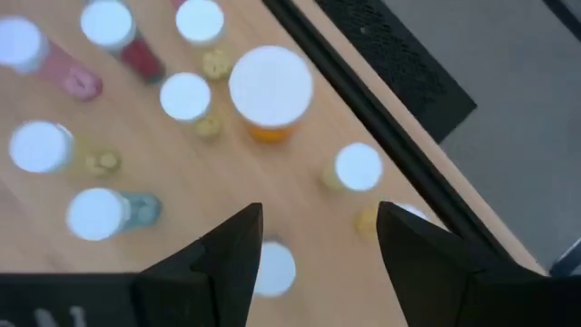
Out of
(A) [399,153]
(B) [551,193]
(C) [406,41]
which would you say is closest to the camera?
(A) [399,153]

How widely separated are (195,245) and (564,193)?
46.52 inches

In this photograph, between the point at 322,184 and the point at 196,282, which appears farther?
the point at 322,184

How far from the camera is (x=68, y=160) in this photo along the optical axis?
15.3 centimetres

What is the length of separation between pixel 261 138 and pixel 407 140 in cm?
12.8

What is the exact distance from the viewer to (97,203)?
14.7 cm

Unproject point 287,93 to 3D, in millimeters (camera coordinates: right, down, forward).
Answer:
(-3, -38, 159)

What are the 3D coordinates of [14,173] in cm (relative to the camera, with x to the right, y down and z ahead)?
(-23.3, 0.8, 24.3)

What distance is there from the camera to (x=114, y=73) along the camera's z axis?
8.57 inches

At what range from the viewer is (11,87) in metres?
0.207

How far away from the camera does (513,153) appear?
0.888 metres

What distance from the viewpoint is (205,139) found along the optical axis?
0.714 ft

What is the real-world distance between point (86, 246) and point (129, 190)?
0.082m

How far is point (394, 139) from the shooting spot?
0.822 feet

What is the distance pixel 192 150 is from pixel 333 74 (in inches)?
5.19

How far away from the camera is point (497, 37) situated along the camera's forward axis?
0.952 metres

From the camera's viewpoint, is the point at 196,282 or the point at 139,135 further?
the point at 139,135

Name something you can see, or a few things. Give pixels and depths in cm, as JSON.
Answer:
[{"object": "white-capped bottle", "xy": [271, 271], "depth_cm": 15.0}, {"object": "larger orange bottle", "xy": [270, 86], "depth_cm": 15.8}]
